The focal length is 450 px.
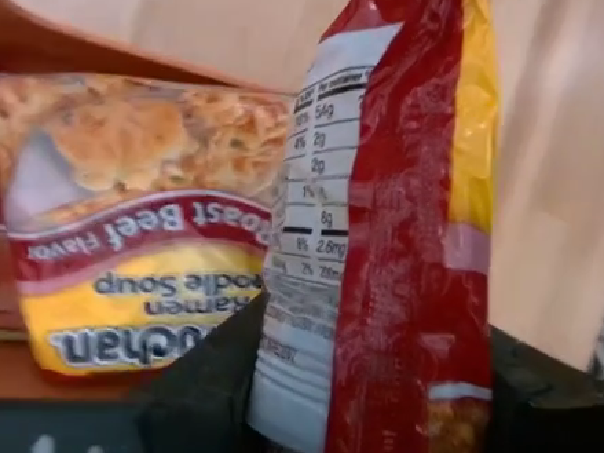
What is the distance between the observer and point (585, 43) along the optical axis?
0.327m

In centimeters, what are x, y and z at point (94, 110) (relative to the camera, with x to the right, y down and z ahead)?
(-6.4, -3.6, 13.9)

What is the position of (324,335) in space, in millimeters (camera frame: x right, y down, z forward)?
(3, 16, 67)

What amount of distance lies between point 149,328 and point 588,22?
0.367 m

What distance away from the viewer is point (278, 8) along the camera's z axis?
23.7cm

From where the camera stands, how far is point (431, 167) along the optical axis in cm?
6.4

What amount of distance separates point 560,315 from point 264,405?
1.203 feet

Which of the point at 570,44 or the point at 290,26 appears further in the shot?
the point at 570,44

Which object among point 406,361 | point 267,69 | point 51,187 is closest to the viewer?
point 406,361

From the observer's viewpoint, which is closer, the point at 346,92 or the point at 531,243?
the point at 346,92

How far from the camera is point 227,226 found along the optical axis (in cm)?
14.6

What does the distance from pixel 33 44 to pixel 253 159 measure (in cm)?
8.2

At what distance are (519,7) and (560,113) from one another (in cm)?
8.3

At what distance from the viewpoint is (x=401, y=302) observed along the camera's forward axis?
0.062 metres

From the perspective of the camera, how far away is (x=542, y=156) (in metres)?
0.326

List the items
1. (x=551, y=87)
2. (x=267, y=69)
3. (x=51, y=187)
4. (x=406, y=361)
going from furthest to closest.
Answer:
(x=551, y=87), (x=267, y=69), (x=51, y=187), (x=406, y=361)

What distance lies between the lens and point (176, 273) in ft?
0.465

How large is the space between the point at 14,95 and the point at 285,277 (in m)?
0.113

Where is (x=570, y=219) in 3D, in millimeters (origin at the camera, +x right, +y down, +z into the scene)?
(212, -5, 347)

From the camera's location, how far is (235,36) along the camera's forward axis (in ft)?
0.757

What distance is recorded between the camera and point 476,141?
6.3 cm

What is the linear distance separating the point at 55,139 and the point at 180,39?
0.109 meters

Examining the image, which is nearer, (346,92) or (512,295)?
(346,92)
